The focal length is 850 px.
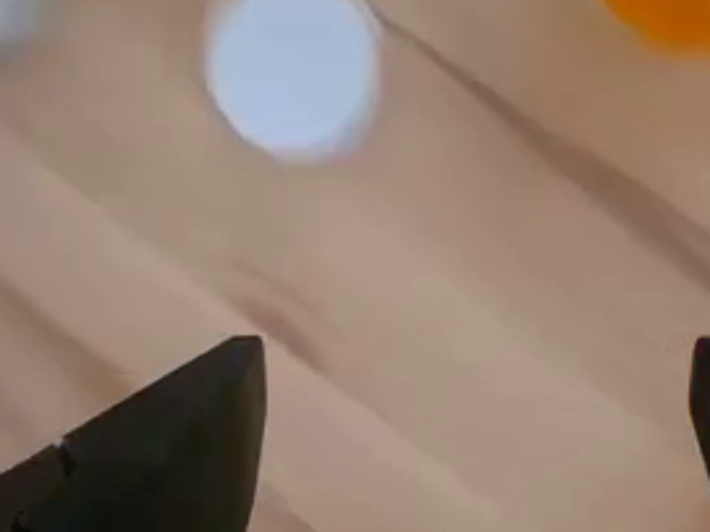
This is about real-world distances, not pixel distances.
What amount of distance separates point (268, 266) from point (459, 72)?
0.248 feet

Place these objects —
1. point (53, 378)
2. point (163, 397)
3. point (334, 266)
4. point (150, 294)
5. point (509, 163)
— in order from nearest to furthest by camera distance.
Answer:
point (163, 397) < point (509, 163) < point (334, 266) < point (150, 294) < point (53, 378)

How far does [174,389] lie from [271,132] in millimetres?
140

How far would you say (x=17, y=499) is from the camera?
0.217ft

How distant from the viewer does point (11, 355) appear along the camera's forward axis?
27.5cm

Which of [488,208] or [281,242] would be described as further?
[281,242]

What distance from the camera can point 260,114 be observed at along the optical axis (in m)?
0.219

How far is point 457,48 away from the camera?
19.9 cm

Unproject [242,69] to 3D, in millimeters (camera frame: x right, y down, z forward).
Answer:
(-29, -51, 217)

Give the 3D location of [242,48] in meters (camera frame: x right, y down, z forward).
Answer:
(-0.028, -0.056, 0.215)

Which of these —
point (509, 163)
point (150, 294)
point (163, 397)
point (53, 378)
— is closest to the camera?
point (163, 397)

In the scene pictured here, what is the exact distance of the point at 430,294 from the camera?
0.221m

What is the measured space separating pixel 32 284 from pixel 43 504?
21.2 centimetres

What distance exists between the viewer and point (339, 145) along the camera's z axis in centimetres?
21.6

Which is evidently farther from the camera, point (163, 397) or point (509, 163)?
point (509, 163)

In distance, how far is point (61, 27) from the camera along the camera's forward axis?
23.3 cm

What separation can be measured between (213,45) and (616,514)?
0.163 metres

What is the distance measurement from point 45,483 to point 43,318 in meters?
0.210

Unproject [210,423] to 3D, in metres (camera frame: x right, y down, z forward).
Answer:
(-0.014, 0.015, 0.085)

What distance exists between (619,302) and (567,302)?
0.042ft

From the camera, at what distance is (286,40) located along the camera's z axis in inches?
8.31

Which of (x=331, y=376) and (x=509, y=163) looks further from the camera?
(x=331, y=376)

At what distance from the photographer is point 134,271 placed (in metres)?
0.250
